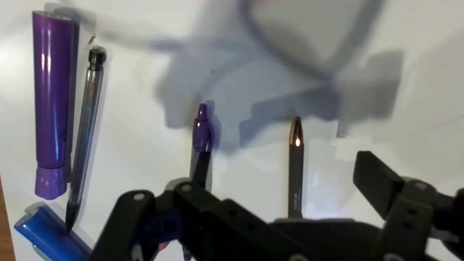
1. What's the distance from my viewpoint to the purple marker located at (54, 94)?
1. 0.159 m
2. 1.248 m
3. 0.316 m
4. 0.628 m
1.
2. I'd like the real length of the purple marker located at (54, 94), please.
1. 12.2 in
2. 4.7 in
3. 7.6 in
2.
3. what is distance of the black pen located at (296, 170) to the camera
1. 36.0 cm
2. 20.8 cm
2.
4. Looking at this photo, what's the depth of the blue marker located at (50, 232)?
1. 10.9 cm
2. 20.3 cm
2.
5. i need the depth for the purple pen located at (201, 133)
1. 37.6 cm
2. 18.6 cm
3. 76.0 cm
2.
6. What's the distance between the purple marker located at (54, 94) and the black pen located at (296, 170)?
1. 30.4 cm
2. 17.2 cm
2.
